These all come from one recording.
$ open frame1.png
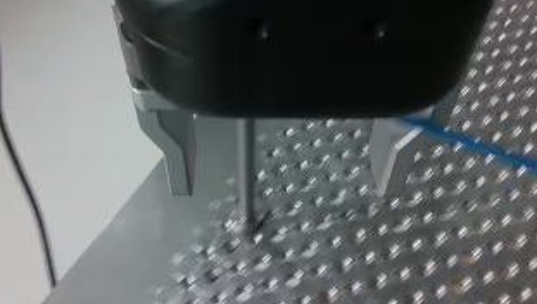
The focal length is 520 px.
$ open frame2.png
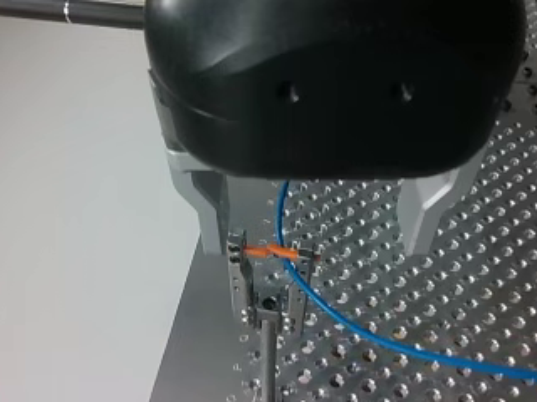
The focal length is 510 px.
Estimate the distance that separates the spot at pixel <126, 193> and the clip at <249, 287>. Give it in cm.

~26.8 cm

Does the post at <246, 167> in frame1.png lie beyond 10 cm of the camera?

Yes.

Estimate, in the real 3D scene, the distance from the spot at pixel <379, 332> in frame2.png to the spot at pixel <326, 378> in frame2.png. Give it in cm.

That's roughly 4.9 cm.

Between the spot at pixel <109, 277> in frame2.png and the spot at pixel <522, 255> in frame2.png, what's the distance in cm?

I'd say 31.1 cm.

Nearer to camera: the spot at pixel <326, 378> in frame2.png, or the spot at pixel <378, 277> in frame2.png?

Looks like the spot at pixel <326, 378> in frame2.png.

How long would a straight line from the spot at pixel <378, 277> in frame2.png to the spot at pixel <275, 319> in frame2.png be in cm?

16.7 cm or so.

